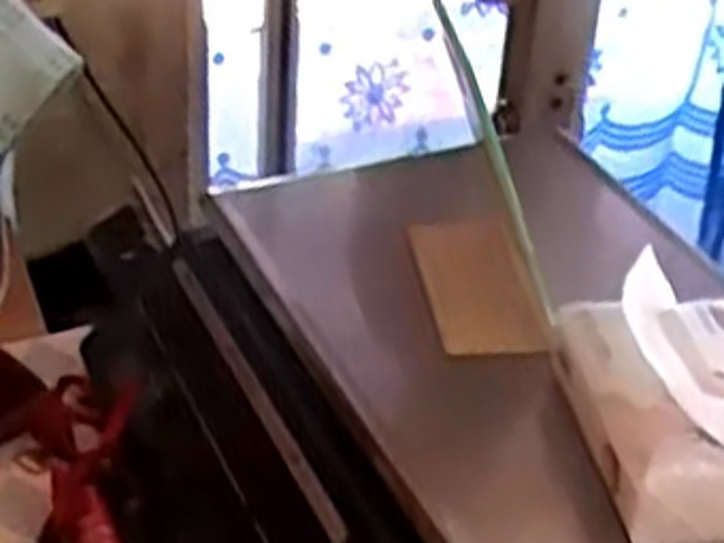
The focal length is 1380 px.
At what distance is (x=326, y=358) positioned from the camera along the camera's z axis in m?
0.72

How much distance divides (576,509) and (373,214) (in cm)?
25.7

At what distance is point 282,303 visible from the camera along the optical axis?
0.76 m

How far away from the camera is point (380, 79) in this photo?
6.657 ft

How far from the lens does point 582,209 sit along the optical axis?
102.6cm

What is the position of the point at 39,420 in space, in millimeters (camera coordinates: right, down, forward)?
(-182, 84, 766)

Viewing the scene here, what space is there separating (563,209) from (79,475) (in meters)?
0.46

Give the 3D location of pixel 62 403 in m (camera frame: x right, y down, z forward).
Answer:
(-0.170, 0.075, 0.770)

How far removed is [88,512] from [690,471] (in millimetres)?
301

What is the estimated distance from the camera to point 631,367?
1.979 feet

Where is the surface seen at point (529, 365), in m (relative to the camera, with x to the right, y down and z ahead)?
(0.080, 0.045, 0.671)

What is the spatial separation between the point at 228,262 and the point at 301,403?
0.11 metres

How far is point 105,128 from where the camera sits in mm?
1610

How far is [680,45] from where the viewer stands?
7.012ft

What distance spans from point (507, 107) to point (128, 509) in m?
0.43

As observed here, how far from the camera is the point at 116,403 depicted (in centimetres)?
72.8

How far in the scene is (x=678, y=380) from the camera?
0.56 meters
